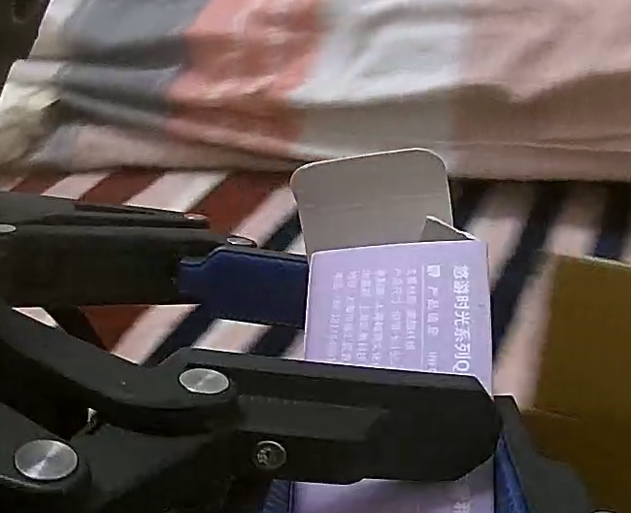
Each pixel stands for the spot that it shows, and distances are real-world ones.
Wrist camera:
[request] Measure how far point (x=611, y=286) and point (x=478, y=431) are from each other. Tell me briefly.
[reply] Point (x=611, y=286) and point (x=478, y=431) sit about 14.2 centimeters from each other.
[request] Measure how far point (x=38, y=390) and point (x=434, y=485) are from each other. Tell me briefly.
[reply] Point (x=38, y=390) and point (x=434, y=485) sit about 6.4 centimeters from each other.
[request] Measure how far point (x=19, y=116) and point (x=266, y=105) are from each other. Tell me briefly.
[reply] Point (x=19, y=116) and point (x=266, y=105) sit about 34.2 centimeters from each other.
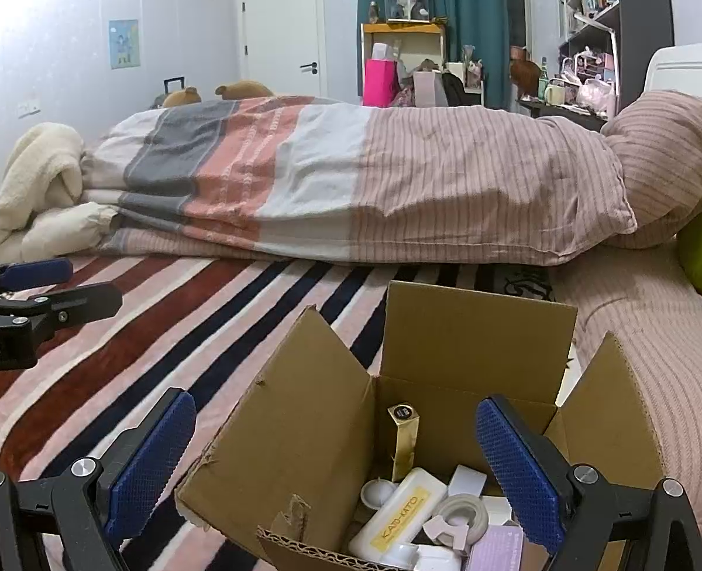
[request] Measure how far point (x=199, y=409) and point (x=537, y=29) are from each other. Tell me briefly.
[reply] Point (x=199, y=409) and point (x=537, y=29) sit about 311.8 centimeters from each other.
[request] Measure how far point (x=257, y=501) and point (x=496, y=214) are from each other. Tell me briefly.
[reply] Point (x=257, y=501) and point (x=496, y=214) sit about 45.5 centimeters from each other.
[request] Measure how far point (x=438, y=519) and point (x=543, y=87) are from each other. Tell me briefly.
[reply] Point (x=438, y=519) and point (x=543, y=87) sit about 177.5 centimeters from each other.
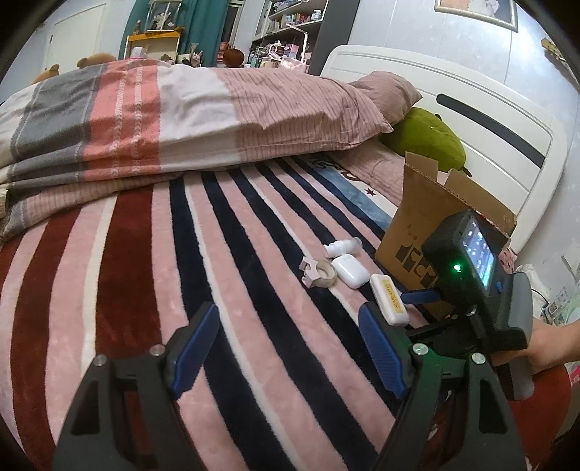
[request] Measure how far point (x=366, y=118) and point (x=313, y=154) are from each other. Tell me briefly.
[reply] Point (x=366, y=118) and point (x=313, y=154) sit about 21.7 centimeters from each other.
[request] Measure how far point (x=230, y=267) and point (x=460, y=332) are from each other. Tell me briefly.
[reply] Point (x=230, y=267) and point (x=460, y=332) sit about 24.9 centimeters from each other.
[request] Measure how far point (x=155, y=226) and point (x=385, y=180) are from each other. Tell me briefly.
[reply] Point (x=155, y=226) and point (x=385, y=180) sit about 53.7 centimeters from each other.
